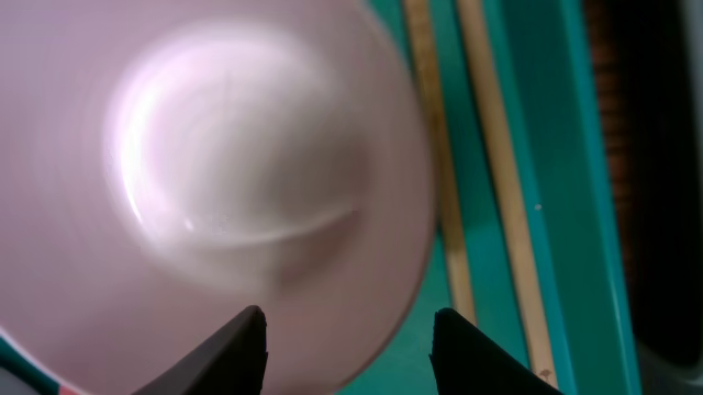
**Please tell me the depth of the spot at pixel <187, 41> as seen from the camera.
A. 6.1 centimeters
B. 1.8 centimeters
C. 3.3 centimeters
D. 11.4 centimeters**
D

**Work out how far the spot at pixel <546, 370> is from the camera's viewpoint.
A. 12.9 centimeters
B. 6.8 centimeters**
A

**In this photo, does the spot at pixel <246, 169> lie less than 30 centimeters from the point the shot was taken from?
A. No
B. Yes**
B

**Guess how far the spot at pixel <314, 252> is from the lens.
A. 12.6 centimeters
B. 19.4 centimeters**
A

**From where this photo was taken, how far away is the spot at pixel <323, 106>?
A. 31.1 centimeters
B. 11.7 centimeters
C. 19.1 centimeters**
B

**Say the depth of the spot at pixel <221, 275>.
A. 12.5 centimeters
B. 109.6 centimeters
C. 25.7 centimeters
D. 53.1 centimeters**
A

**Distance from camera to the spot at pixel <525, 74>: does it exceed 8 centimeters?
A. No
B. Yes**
B

